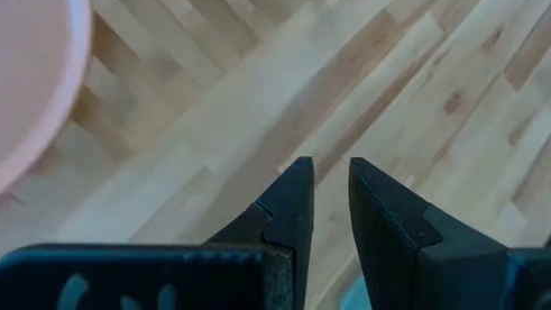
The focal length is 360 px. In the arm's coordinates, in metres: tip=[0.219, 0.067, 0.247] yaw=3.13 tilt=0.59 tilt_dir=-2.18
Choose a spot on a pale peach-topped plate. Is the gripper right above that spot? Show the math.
Pale peach-topped plate: at (16, 16)
Spot straight below the gripper: (216, 163)
Gap right in the image ≈ -0.115 m
Gap up in the image ≈ 0.068 m
Image right, in the arm's axes = (cos(yaw), sin(yaw)) = (cos(3.13), sin(3.13)) = (-1.000, 0.012)
Image up, in the arm's axes = (-sin(yaw), cos(yaw)) = (-0.012, -1.000)
Move = gap right × image right + gap up × image up = -0.115 × (-1.000, 0.012) + 0.068 × (-0.012, -1.000) = (0.114, -0.069) m
Target = tip + move = (0.219, 0.067) + (0.114, -0.069) = (0.333, -0.002) m
Distance to move = √(0.114² + (-0.069)²) = 0.133 m
Lined up (within 0.02 m)? 0.133 ≥ 0.02, so no
